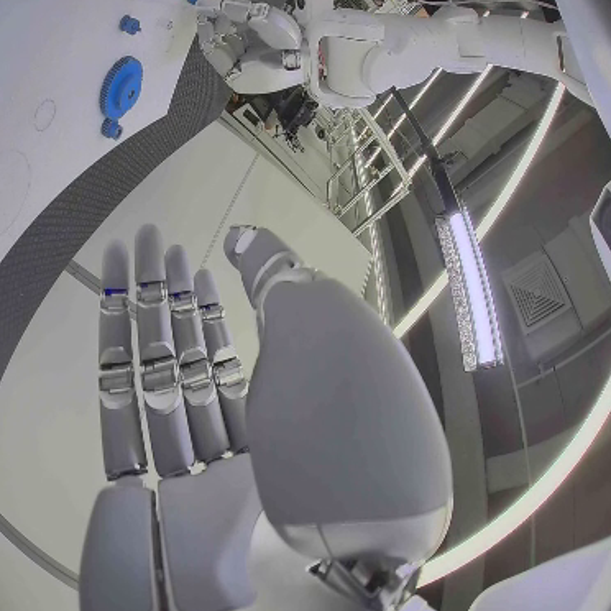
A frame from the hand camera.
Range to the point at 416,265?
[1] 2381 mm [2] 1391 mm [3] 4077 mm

1

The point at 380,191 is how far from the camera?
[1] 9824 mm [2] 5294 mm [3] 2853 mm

3

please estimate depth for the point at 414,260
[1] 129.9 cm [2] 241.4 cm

2

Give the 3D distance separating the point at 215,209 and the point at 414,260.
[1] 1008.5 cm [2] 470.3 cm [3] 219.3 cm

3

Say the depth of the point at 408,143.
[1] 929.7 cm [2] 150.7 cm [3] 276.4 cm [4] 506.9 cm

3

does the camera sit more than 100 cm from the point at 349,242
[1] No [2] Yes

2

